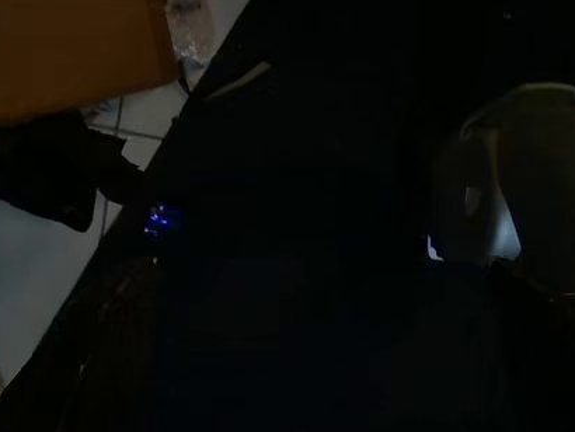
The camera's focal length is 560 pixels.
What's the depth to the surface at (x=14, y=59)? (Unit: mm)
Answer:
368 millimeters.
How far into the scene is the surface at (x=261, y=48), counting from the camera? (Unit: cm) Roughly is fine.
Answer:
61 centimeters.
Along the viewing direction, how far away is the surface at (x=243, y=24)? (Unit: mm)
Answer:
602 millimeters.
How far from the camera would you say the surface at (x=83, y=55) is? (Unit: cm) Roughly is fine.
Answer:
43 centimeters.
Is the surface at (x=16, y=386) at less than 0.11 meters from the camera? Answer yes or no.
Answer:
Yes.
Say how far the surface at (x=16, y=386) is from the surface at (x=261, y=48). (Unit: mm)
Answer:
574 millimeters.
